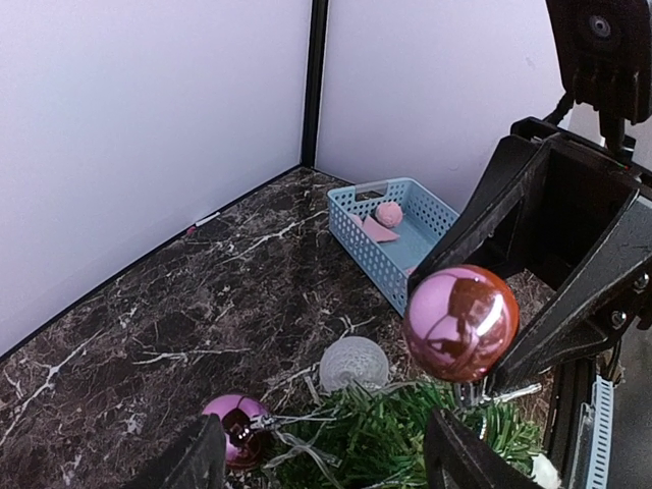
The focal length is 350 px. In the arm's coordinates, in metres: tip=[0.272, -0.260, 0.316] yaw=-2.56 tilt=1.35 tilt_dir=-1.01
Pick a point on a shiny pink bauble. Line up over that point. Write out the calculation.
Shiny pink bauble: at (460, 323)
Spot straight below the gripper: (315, 476)
Error right in the picture ≈ 0.036 m
Error up in the picture ≈ 0.017 m
Picture right, in the arm's axes = (cos(yaw), sin(yaw)) = (cos(-2.56), sin(-2.56)) = (-0.836, -0.549)
Picture up, in the arm's axes = (-sin(yaw), cos(yaw)) = (0.549, -0.836)
Move = error right × picture right + error up × picture up = 0.036 × (-0.836, -0.549) + 0.017 × (0.549, -0.836) = (-0.021, -0.034) m
Goal = tip + move = (0.272, -0.260) + (-0.021, -0.034) = (0.251, -0.294) m
Distance to move = √((-0.021)² + (-0.034)²) = 0.040 m
Lined up to begin with (within 0.02 m)? 0.040 ≥ 0.02, so no
